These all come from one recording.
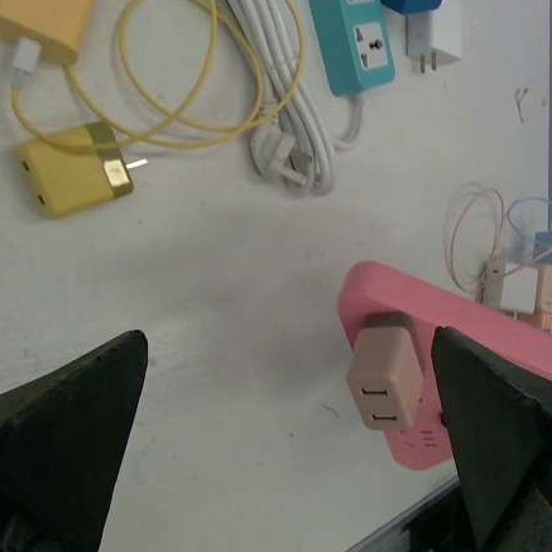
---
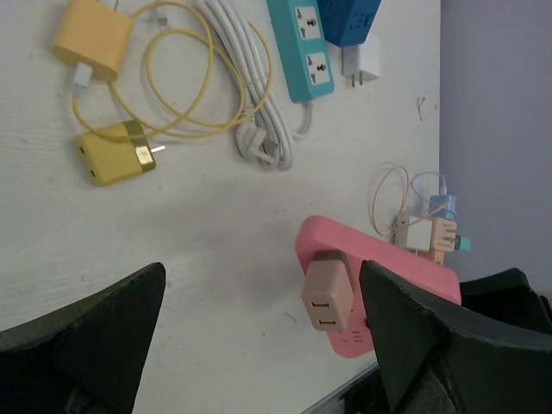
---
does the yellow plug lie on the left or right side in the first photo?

Left.

